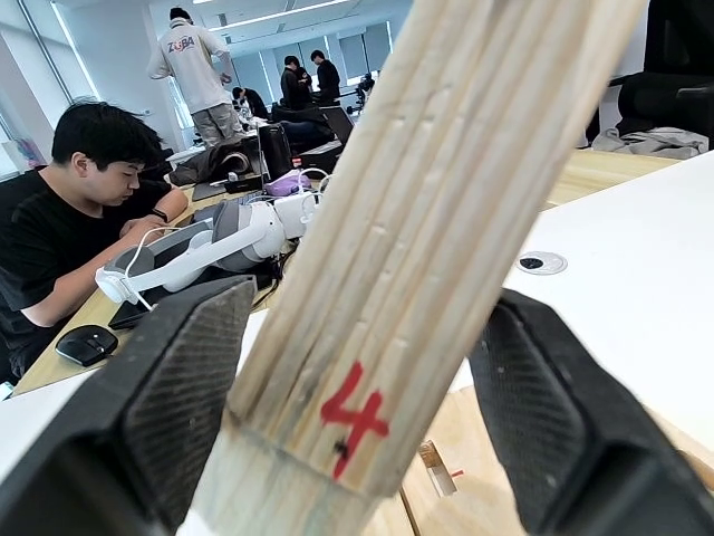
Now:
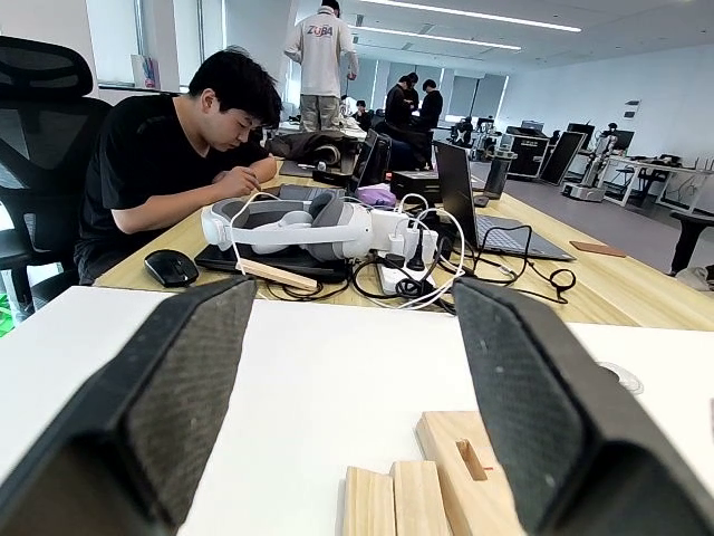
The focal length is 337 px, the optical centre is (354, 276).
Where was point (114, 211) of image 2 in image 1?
[25, 311]
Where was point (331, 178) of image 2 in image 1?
[245, 184]
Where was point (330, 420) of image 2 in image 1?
hidden
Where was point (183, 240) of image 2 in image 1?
[98, 310]
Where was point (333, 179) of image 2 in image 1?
[247, 185]
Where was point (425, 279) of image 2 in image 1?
hidden
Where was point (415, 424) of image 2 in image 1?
hidden
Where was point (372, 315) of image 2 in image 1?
hidden
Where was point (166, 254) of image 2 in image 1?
[77, 332]
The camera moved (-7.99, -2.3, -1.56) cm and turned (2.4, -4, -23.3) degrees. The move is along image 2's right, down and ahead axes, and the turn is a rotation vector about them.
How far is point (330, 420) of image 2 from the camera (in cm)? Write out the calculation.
In image 1: hidden, so can't triangulate
Depth ≈ 33.0 cm
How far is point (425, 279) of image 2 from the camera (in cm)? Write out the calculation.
In image 1: hidden, so can't triangulate
Depth ≈ 57.0 cm
